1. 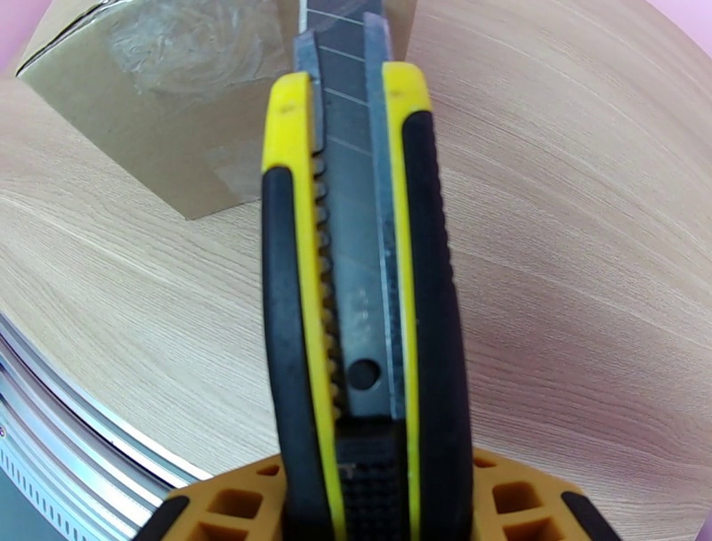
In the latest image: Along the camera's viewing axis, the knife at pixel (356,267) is 6.3 centimeters out.
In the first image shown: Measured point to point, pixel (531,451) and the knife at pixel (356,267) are 20.9 centimeters apart.
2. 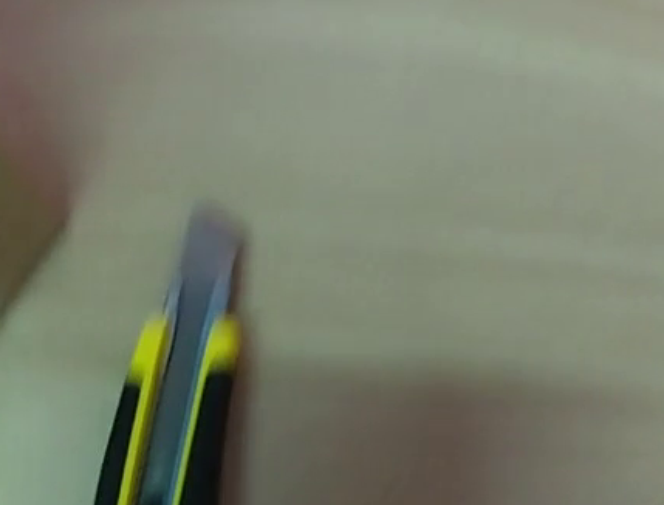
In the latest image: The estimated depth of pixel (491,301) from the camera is 20.0 centimeters.
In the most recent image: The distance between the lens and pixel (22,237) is 19.5 centimeters.
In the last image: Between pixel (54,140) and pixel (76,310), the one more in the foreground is pixel (76,310).
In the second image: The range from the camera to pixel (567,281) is 20.3 centimeters.
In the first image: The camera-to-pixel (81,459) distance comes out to 18.8 centimeters.
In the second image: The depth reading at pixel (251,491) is 17.5 centimeters.
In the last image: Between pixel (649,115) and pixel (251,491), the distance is 20.6 centimeters.
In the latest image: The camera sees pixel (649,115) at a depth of 23.6 centimeters.
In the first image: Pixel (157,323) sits 20.7 centimeters from the camera.
